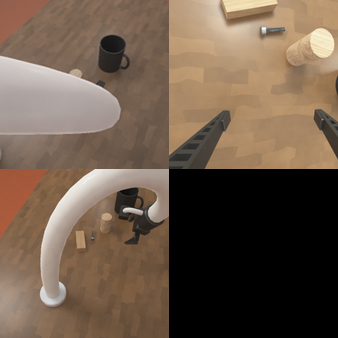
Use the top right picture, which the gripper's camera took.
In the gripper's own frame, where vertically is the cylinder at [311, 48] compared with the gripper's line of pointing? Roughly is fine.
Jog 6 centimetres up.
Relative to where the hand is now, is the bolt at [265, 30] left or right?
Looks like left.
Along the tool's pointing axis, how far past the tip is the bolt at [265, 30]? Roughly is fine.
Something like 14 centimetres.
